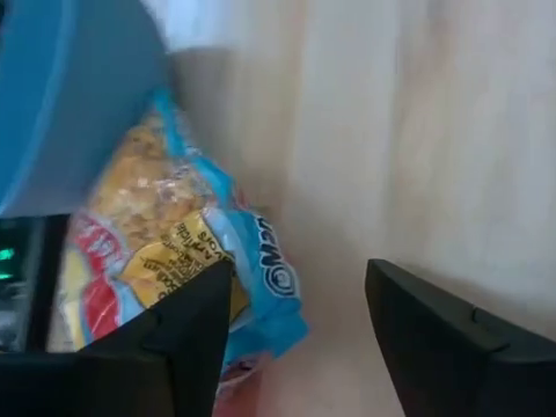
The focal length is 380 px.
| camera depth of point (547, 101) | 9 centimetres |
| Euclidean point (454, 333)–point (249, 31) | 16 centimetres |
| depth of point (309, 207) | 14 centimetres |
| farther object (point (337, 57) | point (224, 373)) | point (337, 57) |
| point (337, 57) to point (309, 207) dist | 6 centimetres |
